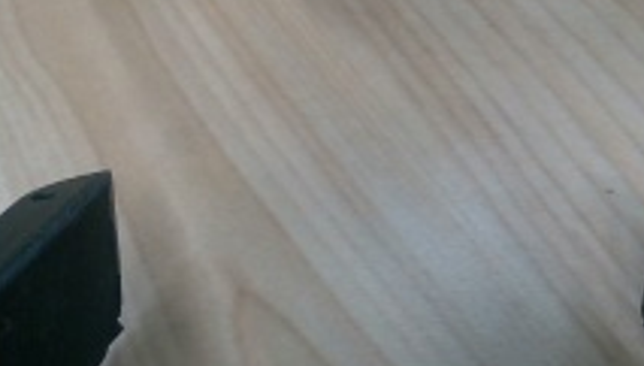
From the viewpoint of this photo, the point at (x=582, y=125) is 0.128m away.
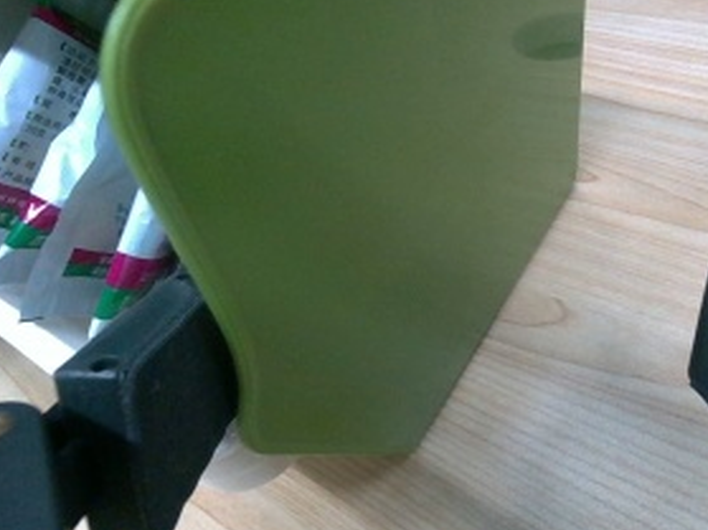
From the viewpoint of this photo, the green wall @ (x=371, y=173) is 0.094m away.
